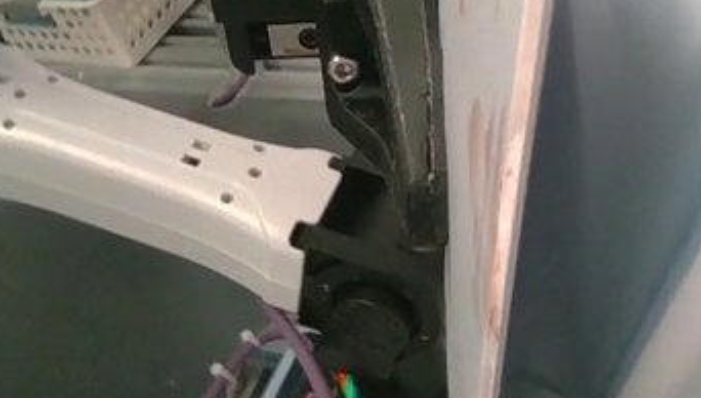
Q1. Can you see whether the spot at pixel <302, 154> or the spot at pixel <121, 314> is farther from the camera?
A1. The spot at pixel <121, 314>

Q2. Can you see whether the spot at pixel <33, 382> or the spot at pixel <306, 349> is farther from the camera?
A2. The spot at pixel <33, 382>

Q3. what depth is the spot at pixel <136, 234> at
Round it.
A3. ~43 centimeters

Q4. what depth is the spot at pixel <294, 249> at
Round it.
A4. ~39 centimeters

Q5. How far does the spot at pixel <363, 360> lie from the point of view of this shot? Round it.
A5. ~41 centimeters

Q6. Distance, the spot at pixel <33, 382> to the spot at pixel <302, 154>? Round it.
A6. ~27 centimeters

Q7. Can you estimate how far the spot at pixel <306, 349> is from the spot at pixel <294, 249>? Round it.
A7. ~5 centimeters

